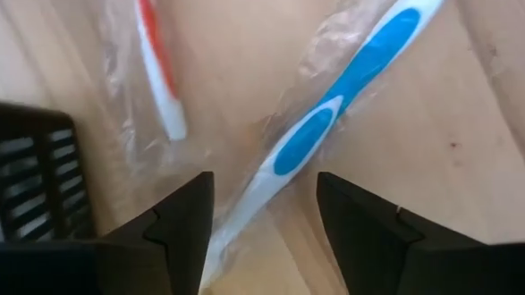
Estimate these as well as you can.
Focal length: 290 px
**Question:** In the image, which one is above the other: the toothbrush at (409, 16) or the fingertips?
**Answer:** the toothbrush at (409, 16)

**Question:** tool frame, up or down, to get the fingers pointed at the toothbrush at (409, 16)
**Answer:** up

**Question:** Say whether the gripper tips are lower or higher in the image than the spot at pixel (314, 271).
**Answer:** higher

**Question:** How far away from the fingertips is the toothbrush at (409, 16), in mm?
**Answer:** 77

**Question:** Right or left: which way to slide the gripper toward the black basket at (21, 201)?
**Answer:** left

